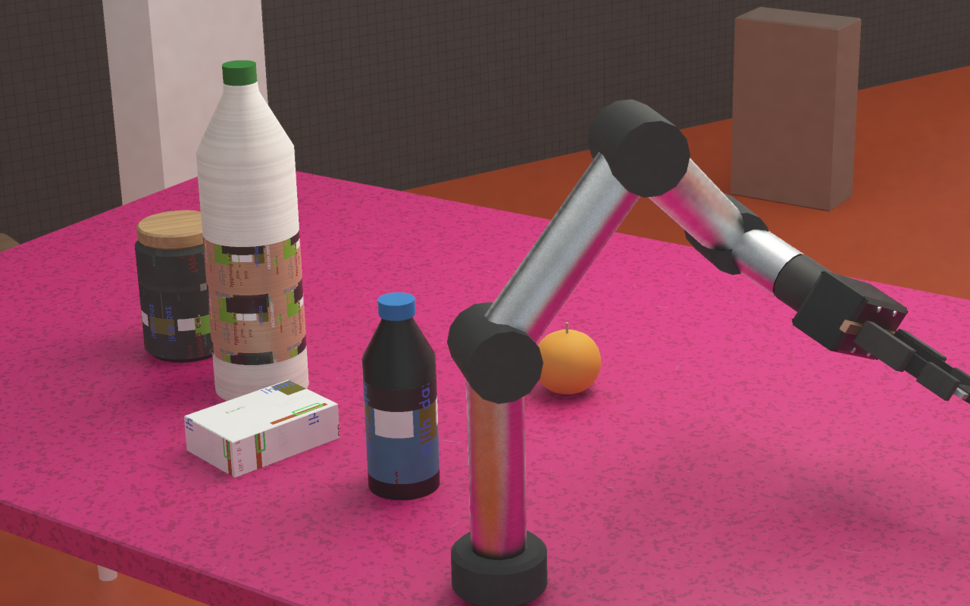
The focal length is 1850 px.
The jar at pixel (173,286) has a depth from the camera of 1.8 m.
The spot at pixel (286,265) sits deeper in the scene than the spot at pixel (500,571), by 0.3 m.
Of the spot at pixel (858,15) and the bottle at pixel (400,404), the one farther from the camera is the spot at pixel (858,15).
The range offset of the spot at pixel (450,363) beyond the spot at pixel (523,556) is 0.4 m.
A straight line from the jar at pixel (173,286) to the plug at pixel (963,392) would be 0.8 m long.
As the crow flies, the bottle at pixel (400,404) to the spot at pixel (128,268) is 0.7 m.
The distance between the camera and the plug at pixel (963,392) comes out to 1.4 m.
Of the spot at pixel (586,526) and the spot at pixel (128,268), the more remote from the camera is the spot at pixel (128,268).
